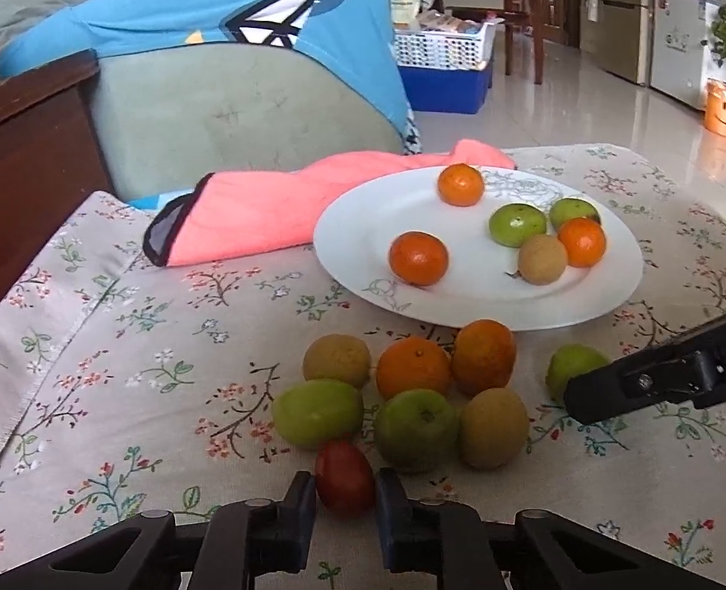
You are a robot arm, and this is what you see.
How far is the small red fruit at x=344, y=479 from me, looking through this camera? About 5.8 inches.
camera to the floral tabletop at x=108, y=387 distance pls Approximately 8.8 inches.
closest to cam between the spot at x=424, y=455 and the spot at x=83, y=295? I'd say the spot at x=424, y=455.
How far away does the spot at x=22, y=549 sit from the point where this was shot? Its depth is about 5.8 inches.
Given the spot at x=415, y=215 and the spot at x=18, y=419, return the one closer to the camera. It looks like the spot at x=18, y=419 is nearer.
Distance of the spot at x=584, y=586 from the lens? Approximately 2.3 inches.
